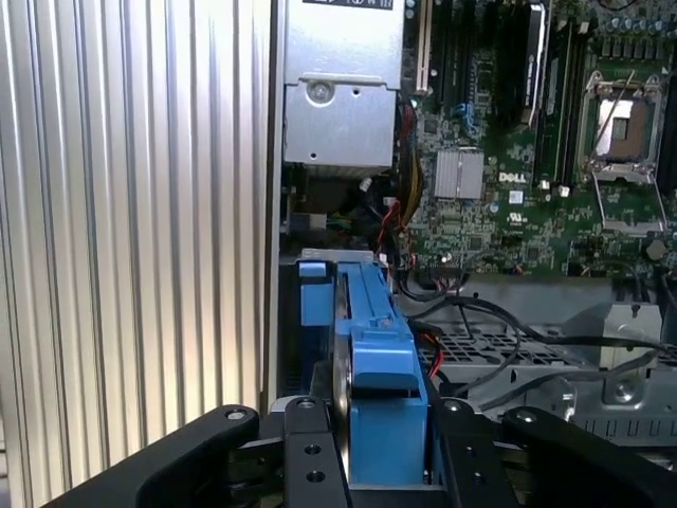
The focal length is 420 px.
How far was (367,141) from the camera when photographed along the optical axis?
24.1cm

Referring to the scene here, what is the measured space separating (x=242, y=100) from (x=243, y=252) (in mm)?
145

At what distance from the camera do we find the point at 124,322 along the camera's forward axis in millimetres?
414

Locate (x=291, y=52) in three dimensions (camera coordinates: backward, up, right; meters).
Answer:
(-0.231, 0.115, -0.027)

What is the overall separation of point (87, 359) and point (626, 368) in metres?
0.479

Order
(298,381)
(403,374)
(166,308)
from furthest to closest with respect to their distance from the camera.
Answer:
(166,308)
(298,381)
(403,374)

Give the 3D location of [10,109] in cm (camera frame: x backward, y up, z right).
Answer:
(-38.1, 13.8, -30.3)

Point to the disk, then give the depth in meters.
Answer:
[371, 338], 0.123 meters

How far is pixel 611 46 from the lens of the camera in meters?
0.382

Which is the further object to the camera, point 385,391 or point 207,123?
point 207,123

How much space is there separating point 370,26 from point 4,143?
0.363 m

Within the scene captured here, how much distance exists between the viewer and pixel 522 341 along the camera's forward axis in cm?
40.1

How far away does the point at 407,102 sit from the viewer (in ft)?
1.039

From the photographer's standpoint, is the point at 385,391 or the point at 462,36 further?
the point at 462,36

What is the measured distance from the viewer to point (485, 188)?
0.397 meters

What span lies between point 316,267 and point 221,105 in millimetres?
227

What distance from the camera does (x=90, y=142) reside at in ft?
1.275

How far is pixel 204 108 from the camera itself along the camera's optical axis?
1.289 ft
